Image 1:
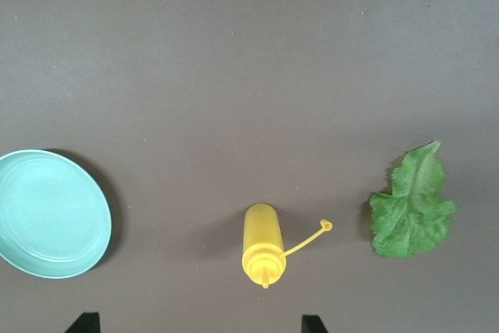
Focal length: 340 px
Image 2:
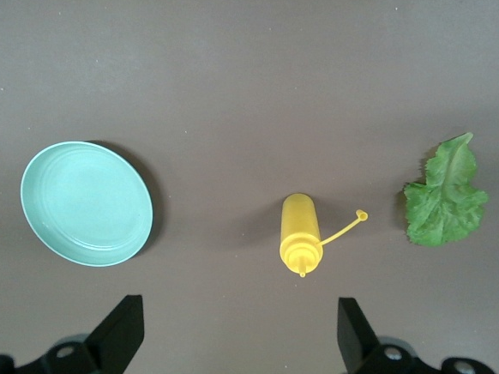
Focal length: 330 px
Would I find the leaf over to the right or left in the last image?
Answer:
right
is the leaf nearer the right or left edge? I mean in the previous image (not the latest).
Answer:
right
